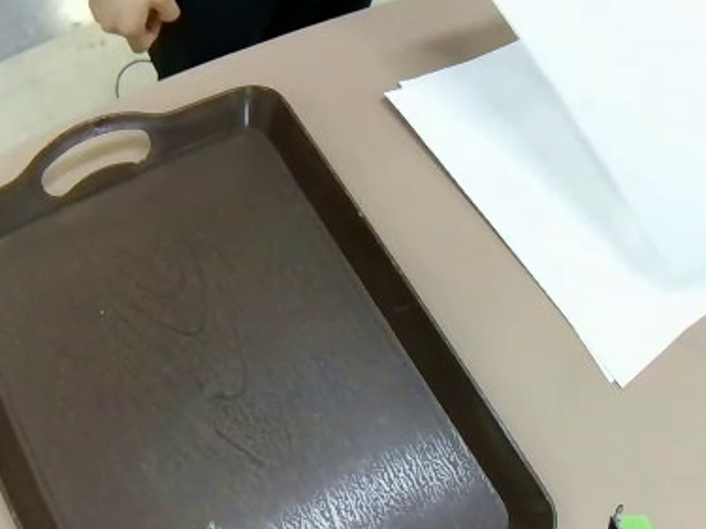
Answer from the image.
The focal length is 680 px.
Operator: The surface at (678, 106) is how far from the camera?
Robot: approx. 455 mm
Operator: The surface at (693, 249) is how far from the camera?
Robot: approx. 475 mm
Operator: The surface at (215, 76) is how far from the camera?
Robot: approx. 535 mm
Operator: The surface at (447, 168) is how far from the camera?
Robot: approx. 527 mm
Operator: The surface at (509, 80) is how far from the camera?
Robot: approx. 583 mm
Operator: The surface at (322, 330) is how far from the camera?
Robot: approx. 445 mm
